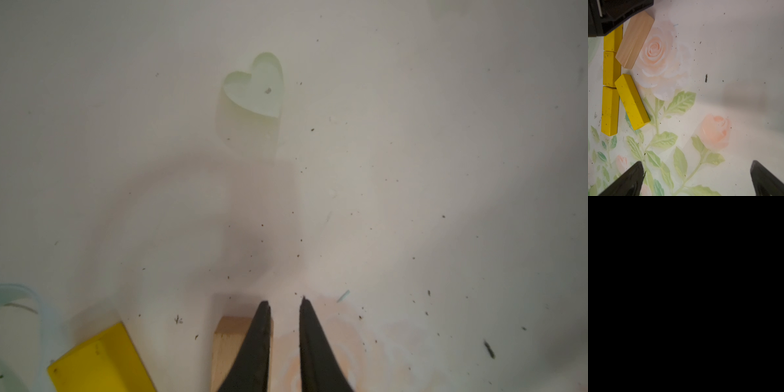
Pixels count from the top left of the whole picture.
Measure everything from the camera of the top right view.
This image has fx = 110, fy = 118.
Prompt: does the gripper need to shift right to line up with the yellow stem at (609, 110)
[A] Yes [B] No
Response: B

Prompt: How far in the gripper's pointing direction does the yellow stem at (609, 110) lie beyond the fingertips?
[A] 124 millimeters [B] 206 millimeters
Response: A

